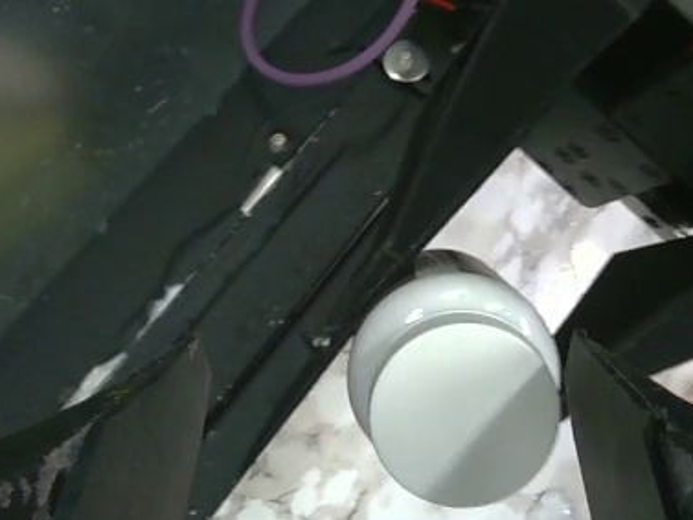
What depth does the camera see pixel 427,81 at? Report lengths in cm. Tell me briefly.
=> About 48.1 cm.
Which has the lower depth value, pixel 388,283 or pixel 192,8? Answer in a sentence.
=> It looks like pixel 388,283 is nearer.
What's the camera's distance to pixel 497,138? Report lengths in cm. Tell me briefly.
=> 15.3 cm from the camera.
